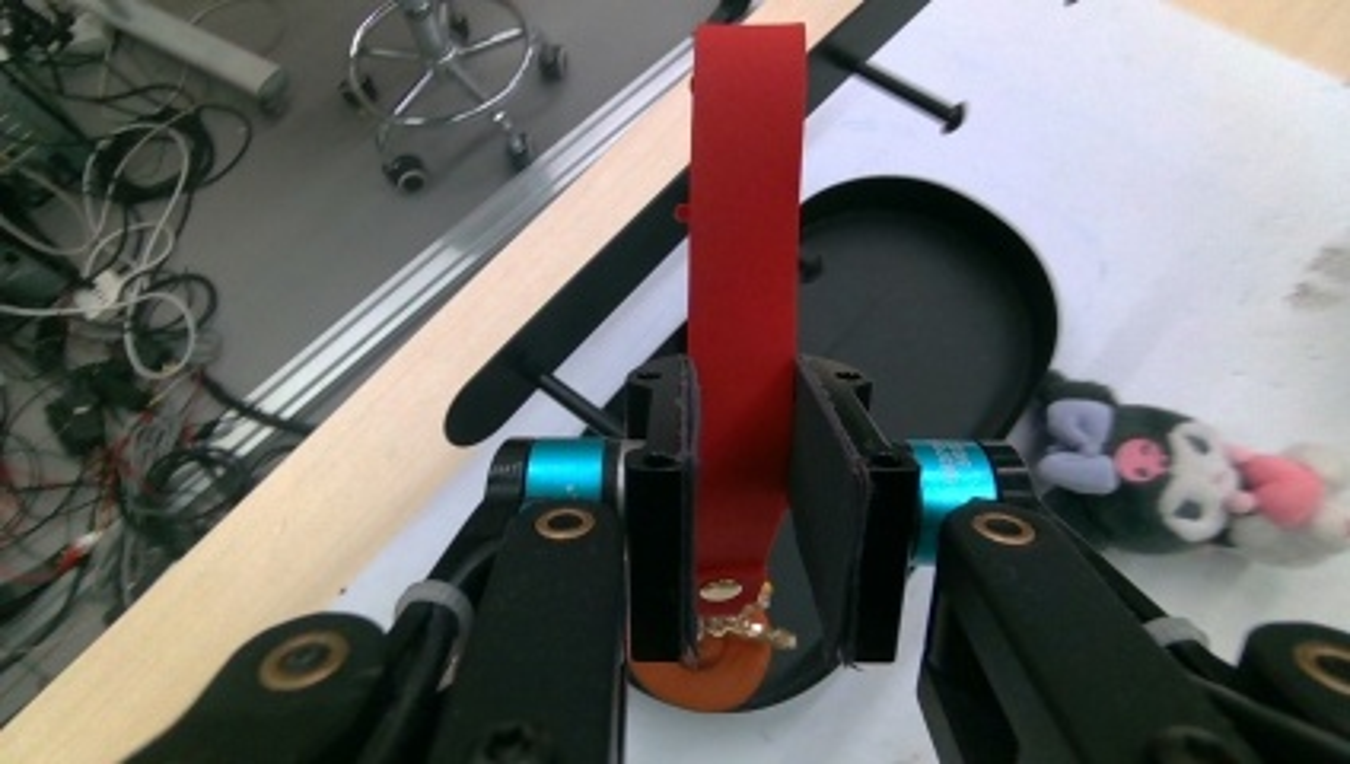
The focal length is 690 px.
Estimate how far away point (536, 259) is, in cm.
42.4
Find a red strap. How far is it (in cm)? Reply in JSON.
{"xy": [746, 55], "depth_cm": 10.1}
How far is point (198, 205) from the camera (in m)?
1.24
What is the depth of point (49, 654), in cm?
94.1
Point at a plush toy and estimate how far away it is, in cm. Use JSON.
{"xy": [1160, 488], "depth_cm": 28.6}
